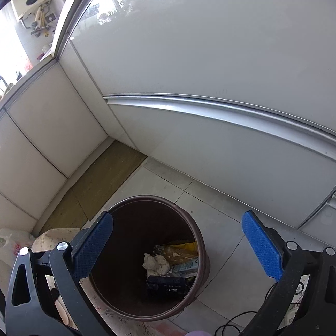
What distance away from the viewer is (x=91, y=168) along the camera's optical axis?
98.7 cm

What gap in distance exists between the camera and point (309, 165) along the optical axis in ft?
0.56

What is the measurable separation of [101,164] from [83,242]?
3.201 ft

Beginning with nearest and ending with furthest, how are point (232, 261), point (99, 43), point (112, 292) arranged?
point (112, 292) < point (99, 43) < point (232, 261)

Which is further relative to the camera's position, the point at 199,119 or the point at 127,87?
the point at 127,87

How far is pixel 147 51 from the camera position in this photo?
0.23 m

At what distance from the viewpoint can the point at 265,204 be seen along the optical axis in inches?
13.43

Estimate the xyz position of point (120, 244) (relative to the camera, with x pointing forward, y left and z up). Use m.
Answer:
(0.366, 0.125, -0.196)

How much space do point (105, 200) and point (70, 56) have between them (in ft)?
2.31

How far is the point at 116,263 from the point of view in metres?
0.34

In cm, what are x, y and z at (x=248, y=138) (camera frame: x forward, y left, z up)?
(23.5, -13.2, 4.9)

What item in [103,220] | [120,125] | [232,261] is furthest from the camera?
[120,125]

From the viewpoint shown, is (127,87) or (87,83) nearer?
(127,87)

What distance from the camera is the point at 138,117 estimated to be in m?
0.47

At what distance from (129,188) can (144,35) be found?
66.1cm

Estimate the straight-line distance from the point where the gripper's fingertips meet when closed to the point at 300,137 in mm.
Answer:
187

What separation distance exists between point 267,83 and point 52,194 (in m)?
1.16

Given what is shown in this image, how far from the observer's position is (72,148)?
86.4 cm

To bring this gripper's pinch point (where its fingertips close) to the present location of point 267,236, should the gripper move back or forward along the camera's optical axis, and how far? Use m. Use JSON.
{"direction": "back", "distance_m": 0.060}

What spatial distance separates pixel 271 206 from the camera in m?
0.33

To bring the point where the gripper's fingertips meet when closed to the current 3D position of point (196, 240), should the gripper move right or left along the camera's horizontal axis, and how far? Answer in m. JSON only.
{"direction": "right", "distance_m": 0.034}

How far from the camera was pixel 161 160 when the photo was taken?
2.108ft

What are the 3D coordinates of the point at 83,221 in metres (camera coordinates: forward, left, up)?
(0.733, 0.453, -0.283)

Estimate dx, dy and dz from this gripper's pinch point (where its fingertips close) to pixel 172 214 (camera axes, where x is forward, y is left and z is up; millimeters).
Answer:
(190, 0, -57)

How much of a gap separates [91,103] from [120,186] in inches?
18.35

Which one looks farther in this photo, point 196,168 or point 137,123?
point 137,123

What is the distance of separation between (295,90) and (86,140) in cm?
103.5
